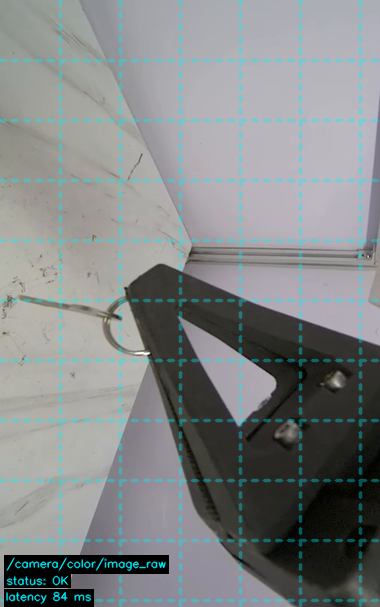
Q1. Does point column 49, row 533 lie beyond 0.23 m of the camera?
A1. yes

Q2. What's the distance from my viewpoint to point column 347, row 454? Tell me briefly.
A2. Estimated at 0.100 m.

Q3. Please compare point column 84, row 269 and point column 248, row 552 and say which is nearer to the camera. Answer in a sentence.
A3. It looks like point column 248, row 552 is nearer.

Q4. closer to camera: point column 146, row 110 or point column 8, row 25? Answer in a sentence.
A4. The closer one is point column 8, row 25.

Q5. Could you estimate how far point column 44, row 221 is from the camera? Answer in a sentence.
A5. I'd estimate 0.464 m.

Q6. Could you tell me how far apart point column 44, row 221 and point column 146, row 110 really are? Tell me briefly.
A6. Just about 0.294 m.

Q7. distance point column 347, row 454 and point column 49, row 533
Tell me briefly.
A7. Approximately 0.558 m.

